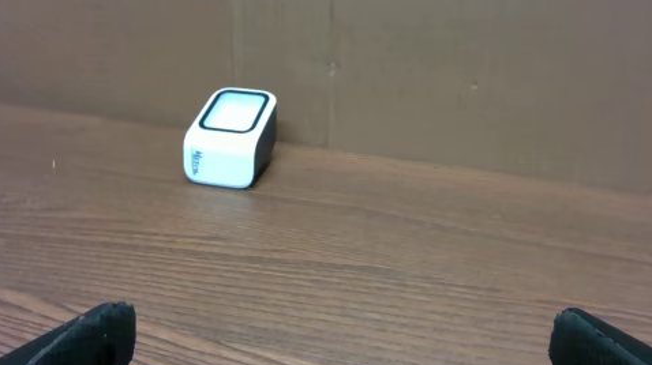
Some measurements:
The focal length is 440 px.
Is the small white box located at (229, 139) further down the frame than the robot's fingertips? No.
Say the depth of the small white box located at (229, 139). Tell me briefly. I'd estimate 51.8 cm.
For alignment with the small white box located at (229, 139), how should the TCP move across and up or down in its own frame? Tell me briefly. The gripper should go 13.5 cm left and 11.5 cm down.
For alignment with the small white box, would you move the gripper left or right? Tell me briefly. It's left for the small white box.
